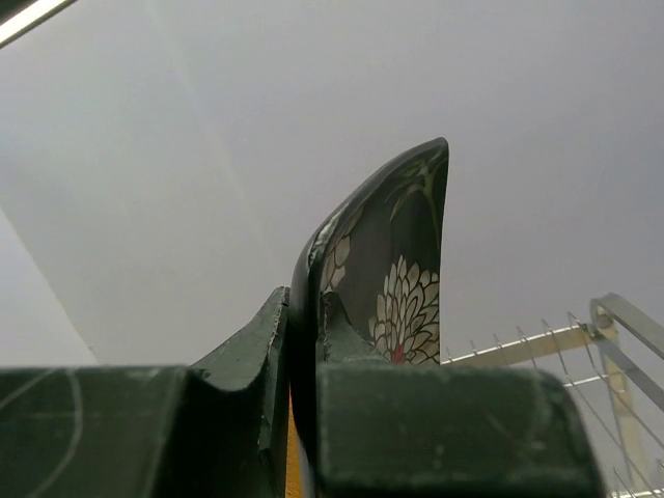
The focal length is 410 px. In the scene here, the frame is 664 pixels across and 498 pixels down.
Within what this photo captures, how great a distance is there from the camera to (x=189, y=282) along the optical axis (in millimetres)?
652

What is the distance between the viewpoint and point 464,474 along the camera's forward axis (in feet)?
0.095

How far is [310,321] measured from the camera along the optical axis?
0.110 metres

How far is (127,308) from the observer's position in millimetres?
688

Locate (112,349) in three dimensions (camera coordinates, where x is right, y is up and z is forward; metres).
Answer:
(-0.379, -0.172, 0.724)

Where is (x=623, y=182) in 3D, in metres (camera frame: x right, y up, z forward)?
(0.365, 0.087, 0.492)

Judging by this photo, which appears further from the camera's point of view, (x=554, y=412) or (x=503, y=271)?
(x=503, y=271)

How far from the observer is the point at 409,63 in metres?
0.491

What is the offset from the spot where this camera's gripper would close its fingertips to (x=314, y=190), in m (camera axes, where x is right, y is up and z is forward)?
(-0.008, 0.104, 0.418)

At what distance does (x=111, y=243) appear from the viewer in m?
0.648

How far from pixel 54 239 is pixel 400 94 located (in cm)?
58.6

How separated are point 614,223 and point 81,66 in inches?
29.05

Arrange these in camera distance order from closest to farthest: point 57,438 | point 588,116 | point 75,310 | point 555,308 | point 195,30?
point 57,438 < point 588,116 < point 195,30 < point 555,308 < point 75,310

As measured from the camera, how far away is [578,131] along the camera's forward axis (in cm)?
48.2

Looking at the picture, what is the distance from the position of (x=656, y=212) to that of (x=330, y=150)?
0.413 meters

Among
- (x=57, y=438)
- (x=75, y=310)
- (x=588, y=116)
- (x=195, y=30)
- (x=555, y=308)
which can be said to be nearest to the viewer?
(x=57, y=438)

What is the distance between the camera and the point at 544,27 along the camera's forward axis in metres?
0.454

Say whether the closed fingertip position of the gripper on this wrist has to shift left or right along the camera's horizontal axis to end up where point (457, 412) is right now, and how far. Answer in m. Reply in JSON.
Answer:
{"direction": "right", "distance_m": 0.016}

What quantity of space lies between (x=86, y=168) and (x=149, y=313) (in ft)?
0.821

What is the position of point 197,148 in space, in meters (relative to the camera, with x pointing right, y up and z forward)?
(-0.179, 0.147, 0.573)

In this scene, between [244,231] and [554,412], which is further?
[244,231]

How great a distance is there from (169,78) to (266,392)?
578 mm

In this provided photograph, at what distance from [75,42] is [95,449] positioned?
26.62 inches

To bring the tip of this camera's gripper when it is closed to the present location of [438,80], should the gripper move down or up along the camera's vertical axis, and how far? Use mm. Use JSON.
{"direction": "up", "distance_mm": 226}

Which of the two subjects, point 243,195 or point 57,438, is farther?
point 243,195

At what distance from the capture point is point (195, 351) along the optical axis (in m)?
0.697

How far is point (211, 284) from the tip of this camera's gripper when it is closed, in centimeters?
52.9
